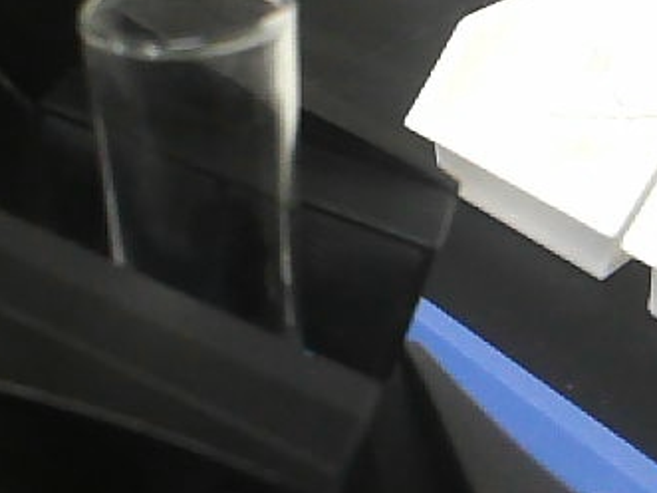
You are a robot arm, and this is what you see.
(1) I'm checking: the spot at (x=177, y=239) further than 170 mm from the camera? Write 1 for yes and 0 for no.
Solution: 0
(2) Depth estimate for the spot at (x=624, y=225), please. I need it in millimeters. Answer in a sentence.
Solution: The estimated depth of the spot at (x=624, y=225) from the camera is 549 mm.
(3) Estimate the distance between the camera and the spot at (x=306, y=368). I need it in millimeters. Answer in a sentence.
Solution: The camera sees the spot at (x=306, y=368) at a depth of 74 mm.
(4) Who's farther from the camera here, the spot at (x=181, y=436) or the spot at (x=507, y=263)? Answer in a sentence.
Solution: Of the two, the spot at (x=181, y=436) and the spot at (x=507, y=263), the farther is the spot at (x=507, y=263).
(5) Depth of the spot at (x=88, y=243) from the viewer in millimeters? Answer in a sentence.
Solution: The spot at (x=88, y=243) lies at roughly 134 mm from the camera.
